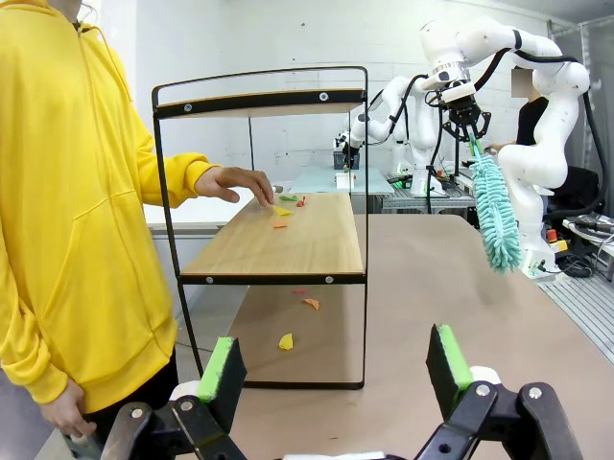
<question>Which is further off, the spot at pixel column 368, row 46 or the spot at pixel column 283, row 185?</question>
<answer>spot at pixel column 368, row 46</answer>
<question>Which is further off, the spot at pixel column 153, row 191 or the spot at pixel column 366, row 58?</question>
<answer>spot at pixel column 366, row 58</answer>
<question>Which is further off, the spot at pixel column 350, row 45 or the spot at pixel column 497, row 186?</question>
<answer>spot at pixel column 350, row 45</answer>
